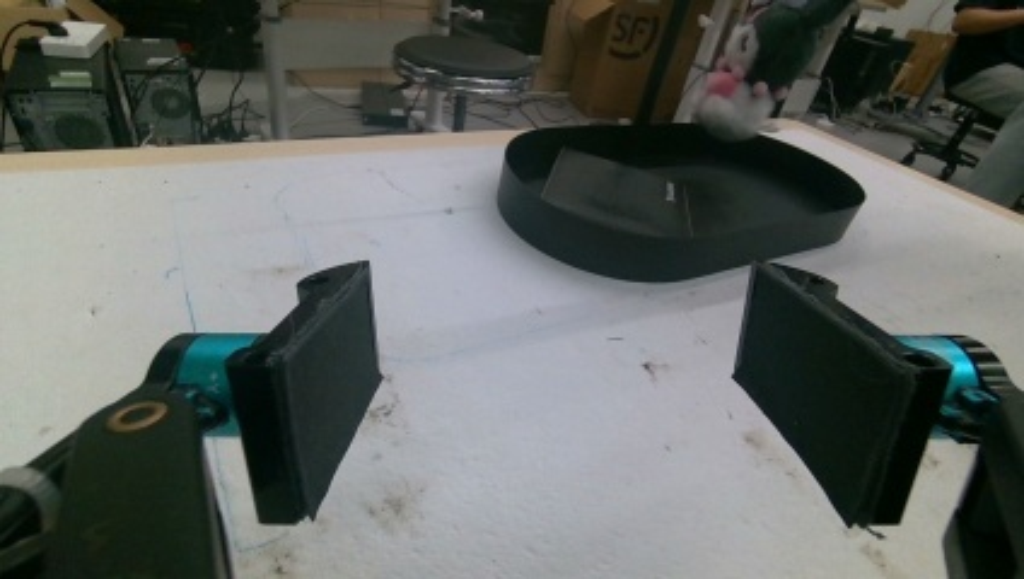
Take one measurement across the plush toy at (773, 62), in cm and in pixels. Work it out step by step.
Actual size ≈ 5.8 cm
Edge pixels: (733, 33), (796, 78)
Size in pixels = √((796 − 733)² + (78 − 33)²) = 77 px
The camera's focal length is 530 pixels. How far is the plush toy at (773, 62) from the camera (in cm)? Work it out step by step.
Distance = focal length × actual size / size in pixels = 530 × 5.8 / 77 = 39.9 cm
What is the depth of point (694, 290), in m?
0.296
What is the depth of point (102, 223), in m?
0.258
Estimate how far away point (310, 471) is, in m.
0.077
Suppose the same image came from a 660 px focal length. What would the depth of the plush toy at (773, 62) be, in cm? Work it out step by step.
Distance = focal length × actual size / size in pixels = 660 × 5.8 / 77 = 49.7 cm
